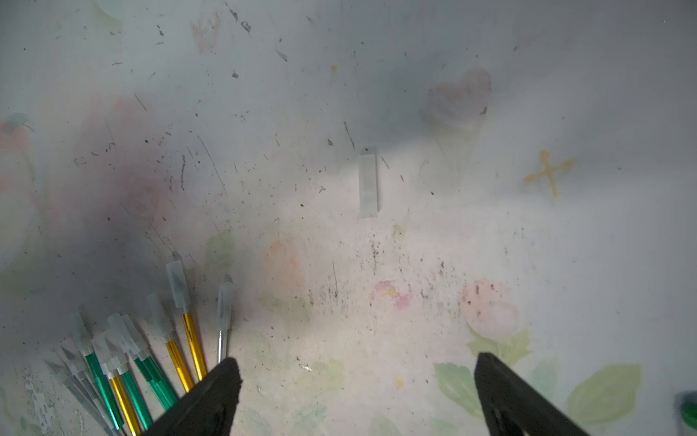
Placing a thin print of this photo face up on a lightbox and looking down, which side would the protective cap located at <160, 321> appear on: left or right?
left

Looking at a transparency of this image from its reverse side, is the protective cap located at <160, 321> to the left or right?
right

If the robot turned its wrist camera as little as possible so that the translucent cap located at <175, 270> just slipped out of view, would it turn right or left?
right

